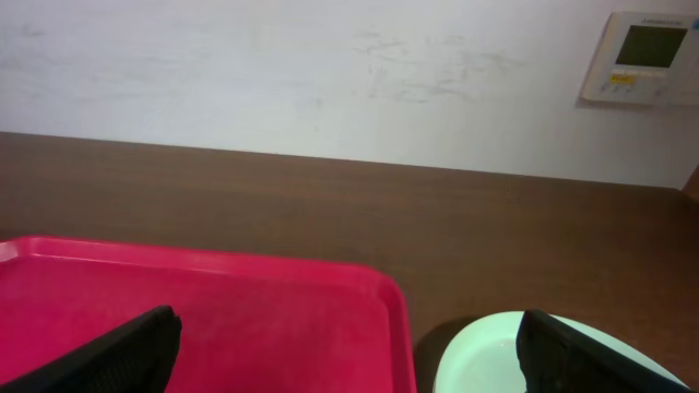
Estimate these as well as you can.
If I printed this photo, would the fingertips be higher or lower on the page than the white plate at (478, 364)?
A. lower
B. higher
B
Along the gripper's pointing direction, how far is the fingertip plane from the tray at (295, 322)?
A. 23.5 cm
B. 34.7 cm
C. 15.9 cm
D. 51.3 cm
C
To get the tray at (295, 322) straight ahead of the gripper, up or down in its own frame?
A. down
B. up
A
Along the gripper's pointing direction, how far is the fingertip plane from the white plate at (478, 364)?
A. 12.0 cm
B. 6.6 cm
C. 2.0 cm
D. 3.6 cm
A
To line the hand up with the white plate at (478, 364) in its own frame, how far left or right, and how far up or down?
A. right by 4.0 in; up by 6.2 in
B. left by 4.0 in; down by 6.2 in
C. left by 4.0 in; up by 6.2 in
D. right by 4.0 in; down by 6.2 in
D
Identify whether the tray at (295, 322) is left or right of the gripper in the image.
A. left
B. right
A
